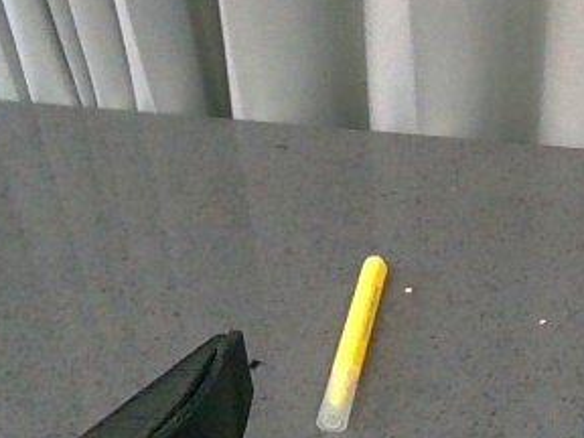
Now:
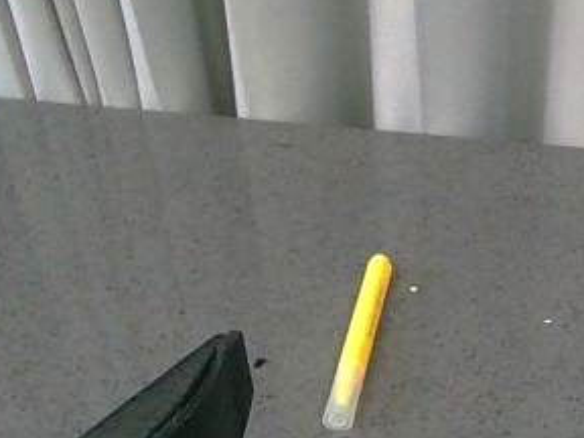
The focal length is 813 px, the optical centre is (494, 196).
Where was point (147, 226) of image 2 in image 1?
[142, 228]
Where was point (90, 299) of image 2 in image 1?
[84, 301]
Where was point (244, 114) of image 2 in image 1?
[239, 116]
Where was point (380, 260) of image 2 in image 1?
[375, 261]
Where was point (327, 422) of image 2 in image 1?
[321, 424]
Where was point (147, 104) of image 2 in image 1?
[142, 106]
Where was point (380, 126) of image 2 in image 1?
[375, 127]
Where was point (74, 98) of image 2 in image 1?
[69, 100]
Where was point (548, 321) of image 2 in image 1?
[543, 322]
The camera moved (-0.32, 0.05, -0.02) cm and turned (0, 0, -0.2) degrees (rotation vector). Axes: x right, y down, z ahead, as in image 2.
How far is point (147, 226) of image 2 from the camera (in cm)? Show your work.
Match in image 1: (142, 228)
Lens distortion: small
With the camera's turn undone = (142, 228) rotated by (0, 0, 0.2) degrees = (142, 227)
Disparity in x = 142 - 147 = -5 px, too small to triangulate
Depth ≈ 56.1 cm
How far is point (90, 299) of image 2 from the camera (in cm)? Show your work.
Match in image 1: (84, 301)
Lens distortion: small
With the camera's turn undone = (84, 301) rotated by (0, 0, 0.2) degrees = (84, 300)
Disparity in x = 84 - 90 = -6 px, too small to triangulate
Depth ≈ 49.1 cm
